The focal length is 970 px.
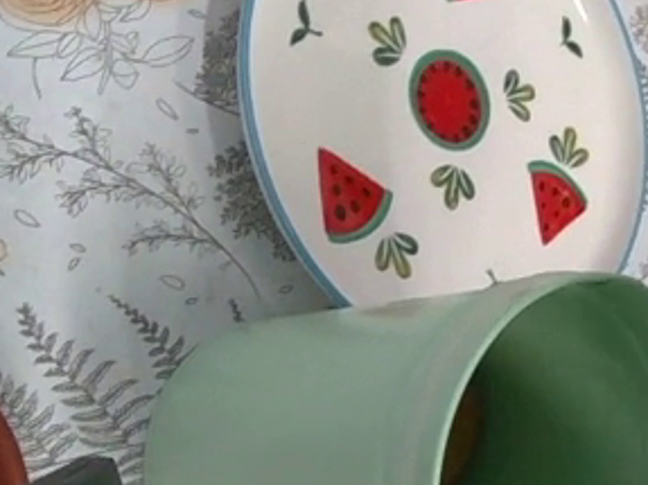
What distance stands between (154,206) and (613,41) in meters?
0.233

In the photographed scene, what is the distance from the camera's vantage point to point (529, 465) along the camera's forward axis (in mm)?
278

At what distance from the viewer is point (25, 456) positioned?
30.5 centimetres

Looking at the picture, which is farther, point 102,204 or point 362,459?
point 102,204

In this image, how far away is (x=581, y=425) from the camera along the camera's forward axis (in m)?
0.264

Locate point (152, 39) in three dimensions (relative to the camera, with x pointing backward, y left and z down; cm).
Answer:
(-34.6, 5.7, -6.8)

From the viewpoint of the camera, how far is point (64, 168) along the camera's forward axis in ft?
1.063

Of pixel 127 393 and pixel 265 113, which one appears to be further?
pixel 265 113

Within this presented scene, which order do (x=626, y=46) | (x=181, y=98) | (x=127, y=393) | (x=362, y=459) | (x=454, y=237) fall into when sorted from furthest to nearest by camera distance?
(x=626, y=46)
(x=454, y=237)
(x=181, y=98)
(x=127, y=393)
(x=362, y=459)

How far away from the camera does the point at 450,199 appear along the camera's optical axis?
39.4cm

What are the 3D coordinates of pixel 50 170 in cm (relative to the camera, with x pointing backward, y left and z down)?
(-32.2, 8.6, -2.2)

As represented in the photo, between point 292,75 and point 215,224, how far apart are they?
0.062 meters

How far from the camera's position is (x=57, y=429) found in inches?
12.22

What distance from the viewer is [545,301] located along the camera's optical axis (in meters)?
0.245

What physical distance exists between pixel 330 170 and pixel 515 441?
0.131 meters

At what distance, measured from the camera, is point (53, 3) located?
330 millimetres

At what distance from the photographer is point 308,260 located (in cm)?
34.1

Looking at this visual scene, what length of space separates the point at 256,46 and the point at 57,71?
6.6 cm

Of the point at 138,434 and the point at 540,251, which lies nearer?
the point at 138,434

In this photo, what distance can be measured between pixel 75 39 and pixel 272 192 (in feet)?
0.261

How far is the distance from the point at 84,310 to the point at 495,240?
0.565 ft

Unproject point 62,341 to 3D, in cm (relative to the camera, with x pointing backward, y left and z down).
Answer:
(-31.5, 8.2, 3.2)

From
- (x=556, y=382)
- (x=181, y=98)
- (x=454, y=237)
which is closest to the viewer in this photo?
(x=556, y=382)
